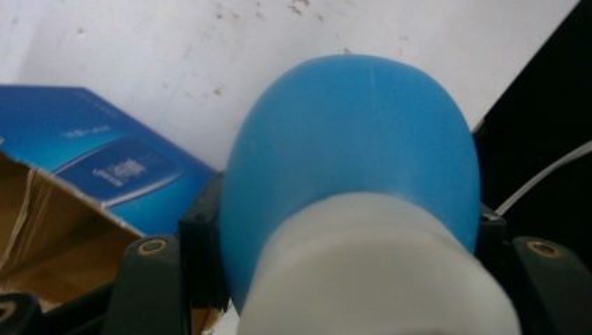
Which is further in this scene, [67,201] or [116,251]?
[116,251]

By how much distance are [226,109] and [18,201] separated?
8.34 inches

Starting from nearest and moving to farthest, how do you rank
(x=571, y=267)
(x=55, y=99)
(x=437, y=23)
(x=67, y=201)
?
1. (x=571, y=267)
2. (x=67, y=201)
3. (x=55, y=99)
4. (x=437, y=23)

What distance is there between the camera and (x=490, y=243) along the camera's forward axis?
0.09 metres

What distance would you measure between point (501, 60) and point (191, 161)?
347 mm

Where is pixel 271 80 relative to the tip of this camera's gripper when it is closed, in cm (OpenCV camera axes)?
(-3.6, -10.1, 21.1)

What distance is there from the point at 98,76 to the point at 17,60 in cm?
8.8

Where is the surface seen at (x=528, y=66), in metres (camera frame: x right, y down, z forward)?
(0.280, -0.123, 0.363)

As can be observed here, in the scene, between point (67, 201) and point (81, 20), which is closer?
point (67, 201)

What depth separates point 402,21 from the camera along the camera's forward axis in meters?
0.31

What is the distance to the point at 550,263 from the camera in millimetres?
74

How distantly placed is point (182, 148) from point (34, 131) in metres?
0.14

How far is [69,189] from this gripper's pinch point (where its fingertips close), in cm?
17.3

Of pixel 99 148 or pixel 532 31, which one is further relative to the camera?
pixel 532 31

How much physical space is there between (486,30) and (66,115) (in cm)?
40.8

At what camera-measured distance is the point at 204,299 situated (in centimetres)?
9.2

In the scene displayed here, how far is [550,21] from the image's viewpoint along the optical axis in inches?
11.92

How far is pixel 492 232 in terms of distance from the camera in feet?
0.30

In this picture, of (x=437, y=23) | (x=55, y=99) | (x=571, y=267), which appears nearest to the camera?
(x=571, y=267)

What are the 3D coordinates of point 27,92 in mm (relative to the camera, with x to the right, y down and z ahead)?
(-231, -64, 258)

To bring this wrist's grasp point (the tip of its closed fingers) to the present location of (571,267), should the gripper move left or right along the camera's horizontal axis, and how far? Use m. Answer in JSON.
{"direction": "right", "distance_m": 0.057}

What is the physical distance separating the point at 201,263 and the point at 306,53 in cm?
27.3

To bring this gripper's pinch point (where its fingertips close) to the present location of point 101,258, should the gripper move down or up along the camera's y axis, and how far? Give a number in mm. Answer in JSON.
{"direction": "down", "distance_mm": 76}

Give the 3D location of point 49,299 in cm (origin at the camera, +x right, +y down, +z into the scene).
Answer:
(-18.2, 9.7, 22.2)

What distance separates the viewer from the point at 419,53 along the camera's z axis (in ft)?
1.03

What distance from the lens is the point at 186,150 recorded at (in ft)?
1.14

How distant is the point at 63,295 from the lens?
9.00 inches
